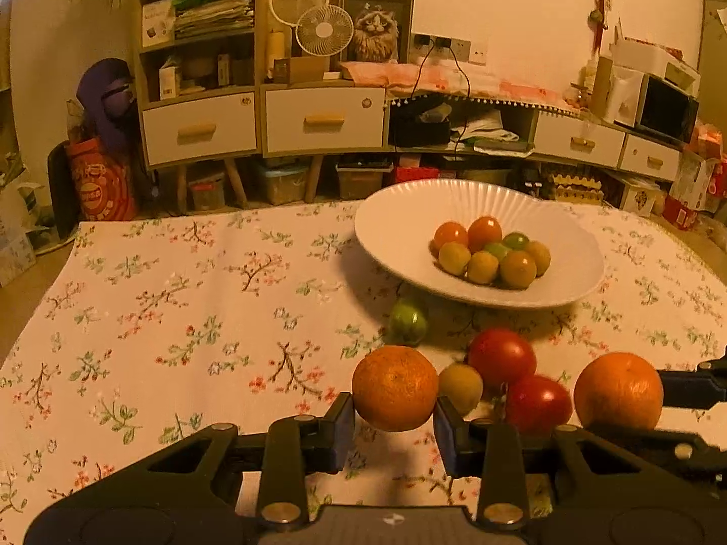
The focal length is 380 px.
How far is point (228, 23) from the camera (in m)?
0.73
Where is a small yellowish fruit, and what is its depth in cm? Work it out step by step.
Position in the image: (461, 388)
Edge pixels: (442, 370), (479, 402)
Size in the image = sqrt((479 - 442)^2 + (402 - 370)^2) = 49 px
Physical size ≈ 2.7 cm
Depth = focal length * physical size / size in the image = 380 * 2.7 / 49 = 20.9 cm
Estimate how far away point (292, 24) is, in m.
0.92
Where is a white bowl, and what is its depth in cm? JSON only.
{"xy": [400, 224], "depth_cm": 32.6}
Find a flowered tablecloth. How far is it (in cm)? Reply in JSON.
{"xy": [167, 320], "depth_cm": 23.9}
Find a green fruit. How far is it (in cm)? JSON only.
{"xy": [408, 321], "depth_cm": 23.5}
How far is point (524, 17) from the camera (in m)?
1.09
